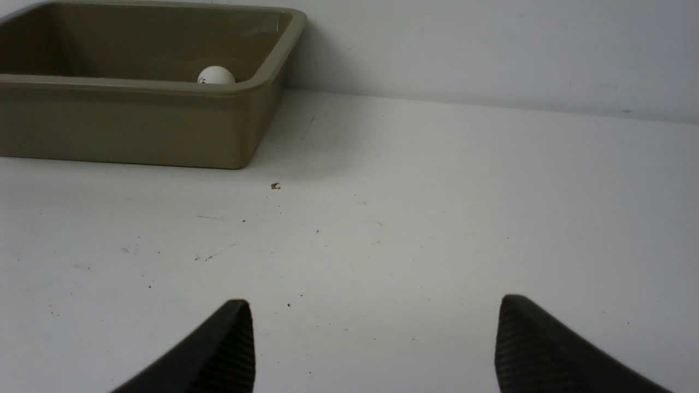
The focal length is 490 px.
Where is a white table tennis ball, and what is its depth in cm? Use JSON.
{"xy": [217, 75], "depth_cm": 53.0}
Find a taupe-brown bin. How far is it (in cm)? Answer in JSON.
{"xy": [105, 101], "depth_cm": 39.5}
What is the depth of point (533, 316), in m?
0.102
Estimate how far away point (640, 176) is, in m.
0.447
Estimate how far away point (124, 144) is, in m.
0.433
